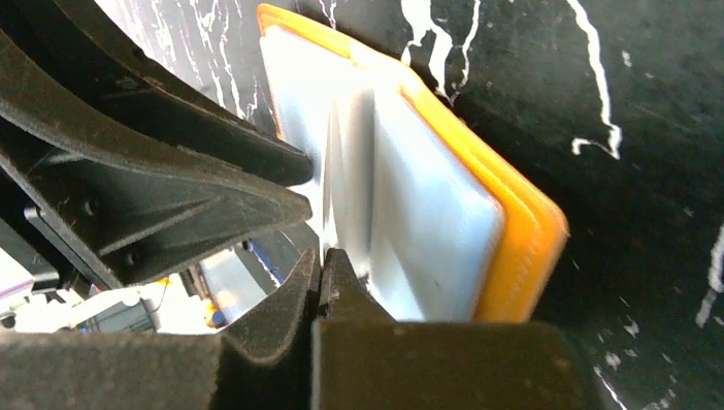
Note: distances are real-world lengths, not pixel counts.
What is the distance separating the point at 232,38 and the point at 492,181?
0.199m

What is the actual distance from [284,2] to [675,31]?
0.485ft

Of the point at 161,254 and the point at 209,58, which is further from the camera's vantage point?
the point at 209,58

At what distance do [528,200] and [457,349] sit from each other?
0.227 ft

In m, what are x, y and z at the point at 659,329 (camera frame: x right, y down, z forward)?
(0.067, 0.028, 0.103)

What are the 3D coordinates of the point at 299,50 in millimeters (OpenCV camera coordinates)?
(-24, -59, 169)

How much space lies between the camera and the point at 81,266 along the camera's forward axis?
0.523ft

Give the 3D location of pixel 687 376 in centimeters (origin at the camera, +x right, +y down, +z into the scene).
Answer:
(7.3, 3.8, 10.1)

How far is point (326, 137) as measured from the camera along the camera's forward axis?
0.170 m

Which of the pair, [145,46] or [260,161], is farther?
[145,46]

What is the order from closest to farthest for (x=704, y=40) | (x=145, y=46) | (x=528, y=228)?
(x=704, y=40) → (x=528, y=228) → (x=145, y=46)

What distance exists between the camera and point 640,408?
0.115 meters

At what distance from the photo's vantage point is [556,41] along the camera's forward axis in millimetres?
96

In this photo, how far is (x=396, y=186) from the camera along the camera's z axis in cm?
14.2

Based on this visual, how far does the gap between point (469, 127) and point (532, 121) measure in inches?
0.82

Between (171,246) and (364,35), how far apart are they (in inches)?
4.35

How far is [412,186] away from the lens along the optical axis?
13.2cm

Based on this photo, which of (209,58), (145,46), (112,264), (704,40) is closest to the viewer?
(704,40)

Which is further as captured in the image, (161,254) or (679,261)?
(161,254)

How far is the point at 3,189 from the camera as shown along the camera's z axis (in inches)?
5.40

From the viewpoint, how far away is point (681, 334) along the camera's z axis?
9.9 cm

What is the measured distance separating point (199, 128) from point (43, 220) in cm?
6.4

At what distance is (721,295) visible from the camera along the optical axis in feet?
0.292
